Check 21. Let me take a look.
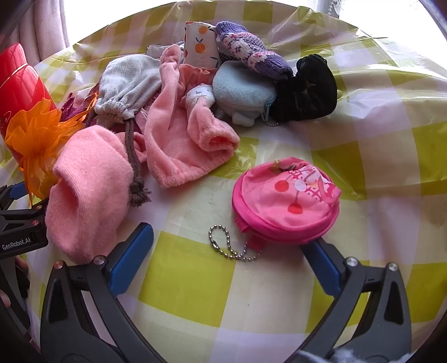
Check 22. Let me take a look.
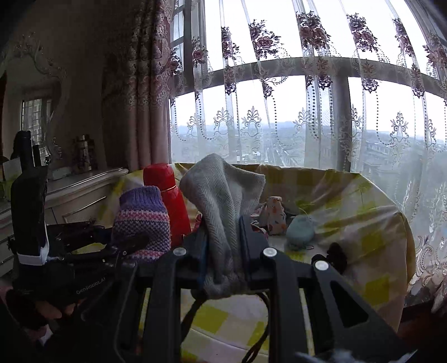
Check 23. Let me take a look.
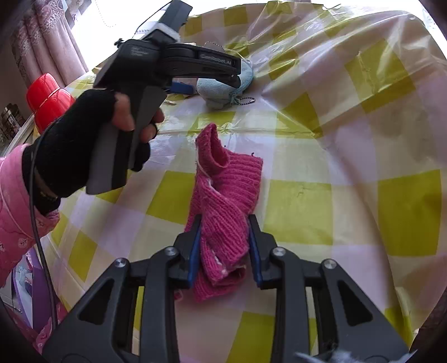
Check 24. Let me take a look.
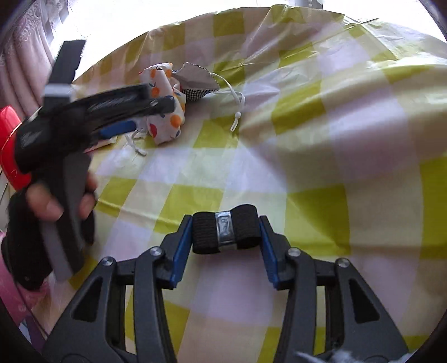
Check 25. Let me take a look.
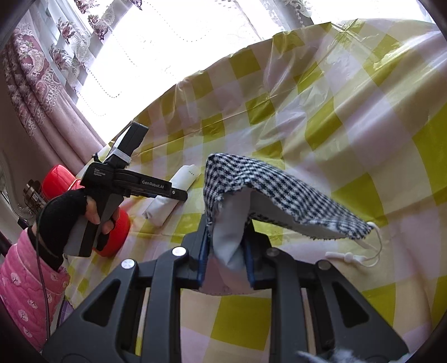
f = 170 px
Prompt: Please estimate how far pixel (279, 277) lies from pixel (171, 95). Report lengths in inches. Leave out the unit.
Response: 17.7

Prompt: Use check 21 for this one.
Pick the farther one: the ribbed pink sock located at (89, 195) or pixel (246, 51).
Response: pixel (246, 51)

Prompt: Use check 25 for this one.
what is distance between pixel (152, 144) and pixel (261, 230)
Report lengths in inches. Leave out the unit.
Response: 15.5

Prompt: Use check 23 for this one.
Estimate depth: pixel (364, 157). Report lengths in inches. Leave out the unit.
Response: 4.2

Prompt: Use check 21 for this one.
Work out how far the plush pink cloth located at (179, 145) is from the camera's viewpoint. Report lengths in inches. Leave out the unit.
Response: 5.6

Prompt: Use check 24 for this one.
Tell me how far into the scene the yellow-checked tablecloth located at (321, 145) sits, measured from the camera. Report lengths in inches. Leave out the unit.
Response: 4.4

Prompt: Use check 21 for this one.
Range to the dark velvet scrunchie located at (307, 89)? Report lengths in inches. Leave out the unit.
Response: 5.3

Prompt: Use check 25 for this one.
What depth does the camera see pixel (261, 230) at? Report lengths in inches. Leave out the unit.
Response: 7.2

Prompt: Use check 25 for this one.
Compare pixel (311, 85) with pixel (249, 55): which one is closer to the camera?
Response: pixel (311, 85)

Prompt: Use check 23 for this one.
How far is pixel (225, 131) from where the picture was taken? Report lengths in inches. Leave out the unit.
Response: 8.1

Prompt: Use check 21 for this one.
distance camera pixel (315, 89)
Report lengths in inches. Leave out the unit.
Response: 5.0

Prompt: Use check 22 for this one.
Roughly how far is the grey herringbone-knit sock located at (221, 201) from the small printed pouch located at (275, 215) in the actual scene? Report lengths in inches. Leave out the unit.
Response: 16.7

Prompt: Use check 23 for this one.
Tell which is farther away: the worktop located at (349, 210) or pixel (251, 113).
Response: pixel (251, 113)

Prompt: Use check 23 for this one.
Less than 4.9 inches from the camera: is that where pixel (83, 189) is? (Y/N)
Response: N

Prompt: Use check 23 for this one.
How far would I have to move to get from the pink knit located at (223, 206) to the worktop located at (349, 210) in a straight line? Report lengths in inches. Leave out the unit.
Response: 4.1

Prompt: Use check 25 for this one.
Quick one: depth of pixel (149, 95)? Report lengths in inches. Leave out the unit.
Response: 18.1

